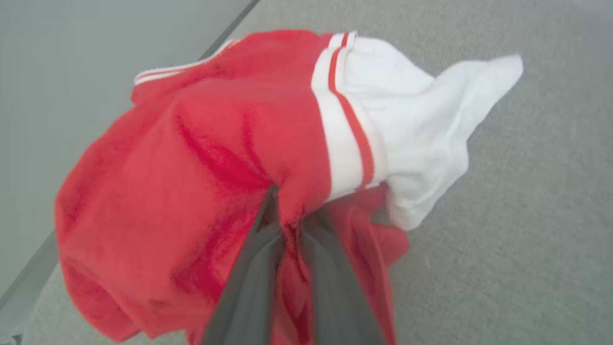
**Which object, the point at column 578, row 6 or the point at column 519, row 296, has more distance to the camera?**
point at column 578, row 6

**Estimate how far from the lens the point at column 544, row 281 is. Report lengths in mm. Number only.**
141

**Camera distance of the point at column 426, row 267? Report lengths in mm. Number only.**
151

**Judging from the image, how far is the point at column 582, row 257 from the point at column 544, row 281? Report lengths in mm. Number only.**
28

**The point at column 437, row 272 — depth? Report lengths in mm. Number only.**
149

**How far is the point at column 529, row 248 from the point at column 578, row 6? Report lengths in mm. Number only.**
241

